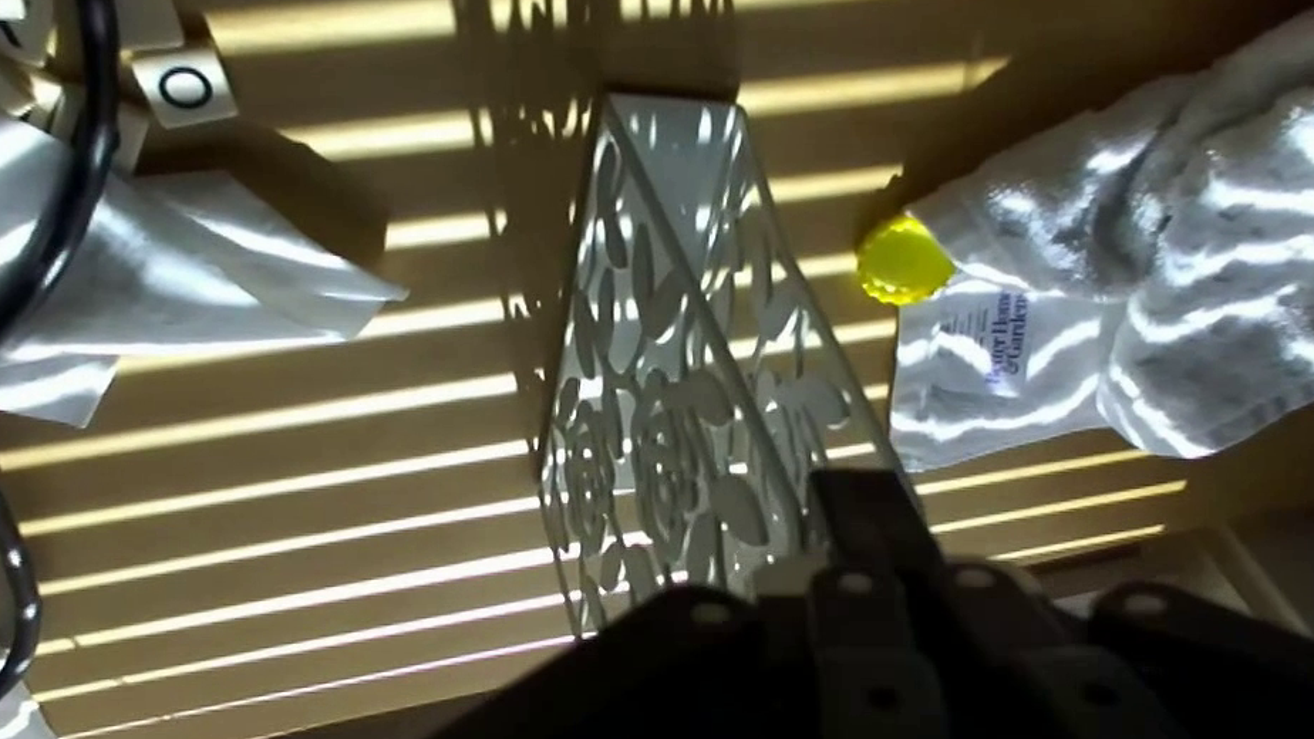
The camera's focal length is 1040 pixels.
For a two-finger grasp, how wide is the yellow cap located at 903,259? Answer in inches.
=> 1.1 in.
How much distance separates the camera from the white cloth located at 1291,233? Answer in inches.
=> 12.9 in.
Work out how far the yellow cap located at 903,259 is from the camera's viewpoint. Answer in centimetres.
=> 33.6 cm.
